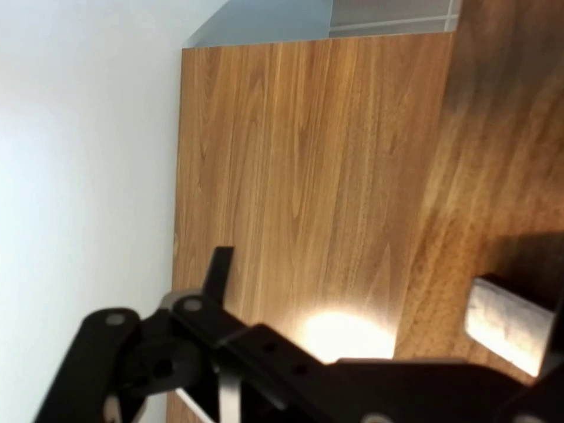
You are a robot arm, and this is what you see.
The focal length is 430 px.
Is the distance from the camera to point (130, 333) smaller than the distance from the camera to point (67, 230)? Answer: Yes.
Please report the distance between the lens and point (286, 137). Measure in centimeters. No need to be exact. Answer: 53 cm, roughly.
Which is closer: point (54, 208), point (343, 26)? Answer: The closer one is point (54, 208).
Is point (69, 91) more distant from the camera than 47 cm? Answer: Yes.
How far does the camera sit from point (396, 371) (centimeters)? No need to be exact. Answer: Estimated at 9 cm.
